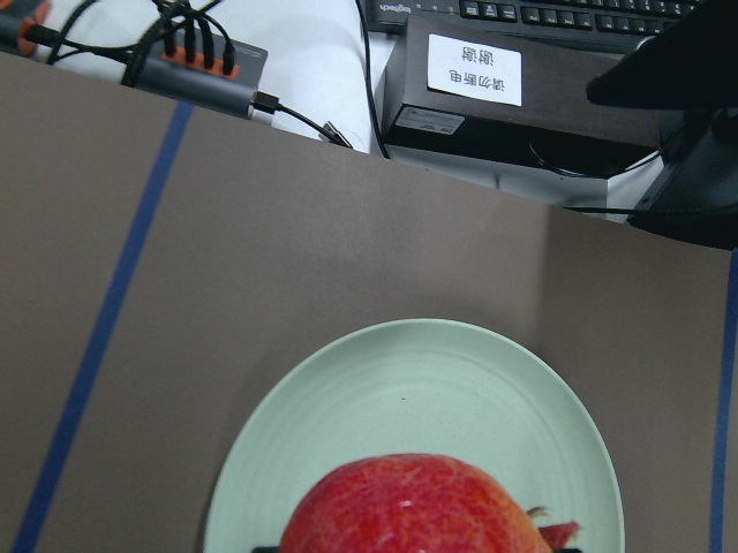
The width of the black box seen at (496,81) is 10.3 centimeters.
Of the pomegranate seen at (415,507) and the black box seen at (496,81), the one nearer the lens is the pomegranate.
